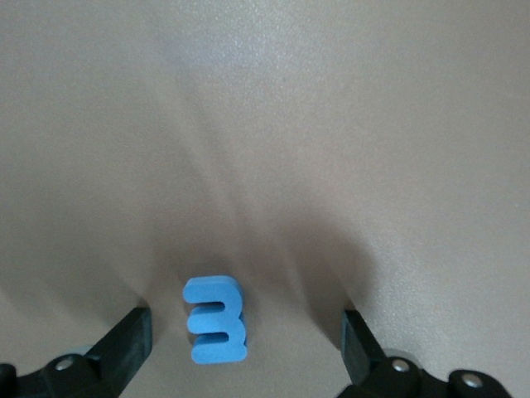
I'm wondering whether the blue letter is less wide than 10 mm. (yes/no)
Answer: no
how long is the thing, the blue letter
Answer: 37 mm
